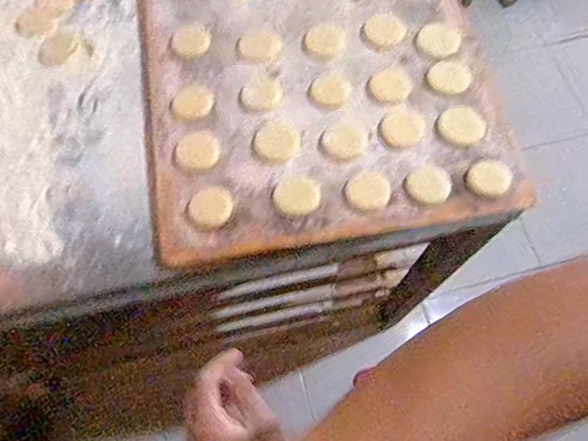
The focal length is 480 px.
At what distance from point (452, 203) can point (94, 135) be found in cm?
45.6

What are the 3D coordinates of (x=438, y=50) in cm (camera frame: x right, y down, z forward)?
(18.8, -22.1, 62.9)

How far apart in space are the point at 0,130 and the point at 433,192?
547mm

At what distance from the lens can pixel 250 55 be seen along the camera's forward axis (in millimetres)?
640

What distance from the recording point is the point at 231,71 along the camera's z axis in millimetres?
629

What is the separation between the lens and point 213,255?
0.547 meters

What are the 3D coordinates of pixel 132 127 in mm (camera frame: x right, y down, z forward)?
(-210, -121, 632)

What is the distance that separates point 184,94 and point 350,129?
21.8 centimetres

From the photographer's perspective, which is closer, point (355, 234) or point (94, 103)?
point (355, 234)

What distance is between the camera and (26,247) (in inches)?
21.97

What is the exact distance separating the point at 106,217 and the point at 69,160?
0.099m

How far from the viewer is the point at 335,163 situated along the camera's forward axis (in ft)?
1.894

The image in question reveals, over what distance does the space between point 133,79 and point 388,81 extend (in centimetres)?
34.0

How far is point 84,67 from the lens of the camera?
2.197 feet

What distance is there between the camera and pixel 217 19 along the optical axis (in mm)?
670

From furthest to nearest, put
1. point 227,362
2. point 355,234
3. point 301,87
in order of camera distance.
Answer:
point 301,87 → point 355,234 → point 227,362

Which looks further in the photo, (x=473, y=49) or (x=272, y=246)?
(x=473, y=49)

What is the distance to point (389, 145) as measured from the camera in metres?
0.588

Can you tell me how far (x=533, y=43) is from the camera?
6.941 ft

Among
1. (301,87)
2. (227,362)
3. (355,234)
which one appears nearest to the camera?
(227,362)

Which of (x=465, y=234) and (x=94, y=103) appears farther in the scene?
(x=94, y=103)

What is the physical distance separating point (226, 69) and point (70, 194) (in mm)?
252

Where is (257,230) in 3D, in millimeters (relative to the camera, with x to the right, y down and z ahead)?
(-42, 11, 554)
